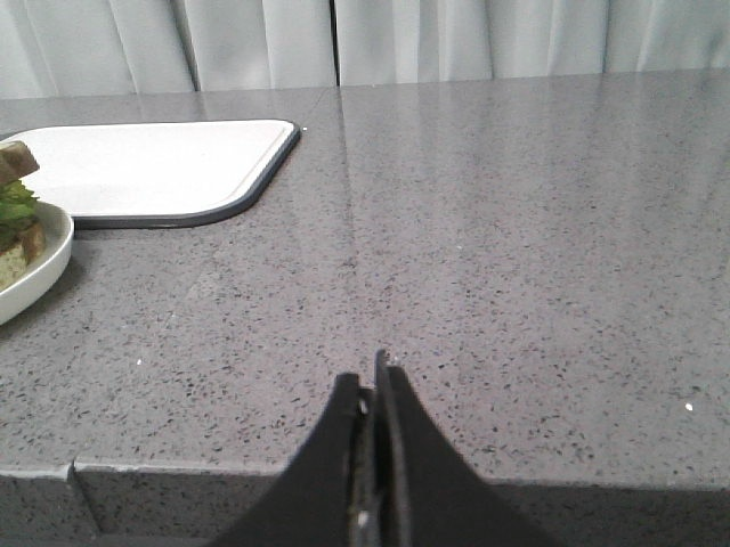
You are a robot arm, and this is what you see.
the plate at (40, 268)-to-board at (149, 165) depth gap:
187 mm
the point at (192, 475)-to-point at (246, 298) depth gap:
95 mm
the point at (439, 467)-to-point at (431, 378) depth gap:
154 mm
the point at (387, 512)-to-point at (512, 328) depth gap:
174 mm
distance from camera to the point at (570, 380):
226 mm
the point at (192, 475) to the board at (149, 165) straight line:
341 mm
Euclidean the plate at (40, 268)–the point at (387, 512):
271 mm
